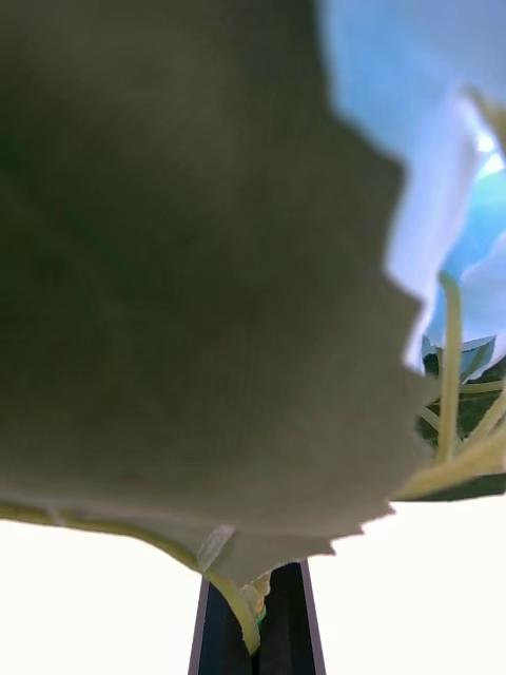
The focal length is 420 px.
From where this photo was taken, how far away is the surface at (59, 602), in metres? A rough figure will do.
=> 0.26 m
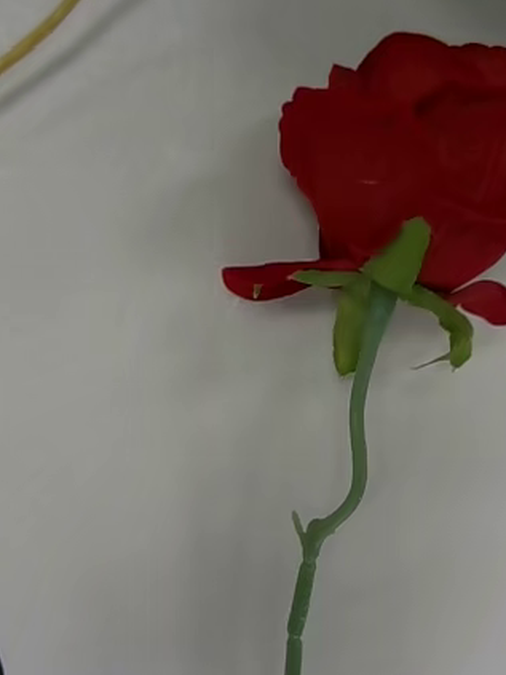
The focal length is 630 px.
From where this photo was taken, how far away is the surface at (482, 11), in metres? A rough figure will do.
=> 0.20 m
